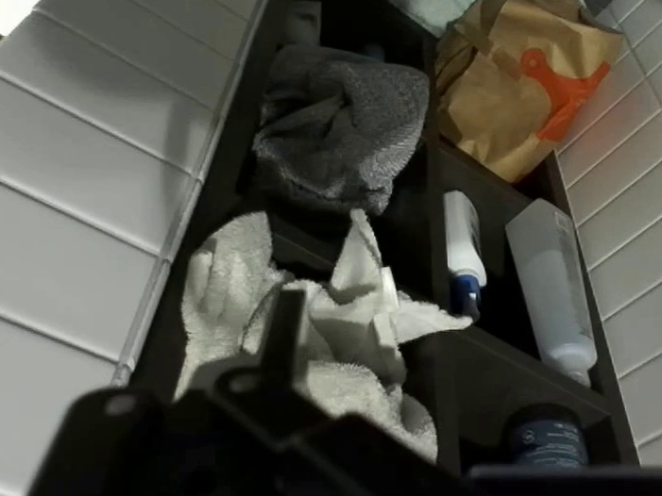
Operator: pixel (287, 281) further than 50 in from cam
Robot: no
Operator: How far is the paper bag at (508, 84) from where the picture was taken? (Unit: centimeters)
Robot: 76.5 cm
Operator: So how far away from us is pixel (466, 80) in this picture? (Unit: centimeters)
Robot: 79.8 cm
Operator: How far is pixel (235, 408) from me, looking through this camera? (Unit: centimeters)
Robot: 11.0 cm
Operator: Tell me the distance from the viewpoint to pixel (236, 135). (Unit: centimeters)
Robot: 51.8 cm
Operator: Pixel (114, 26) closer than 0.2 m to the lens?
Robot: no
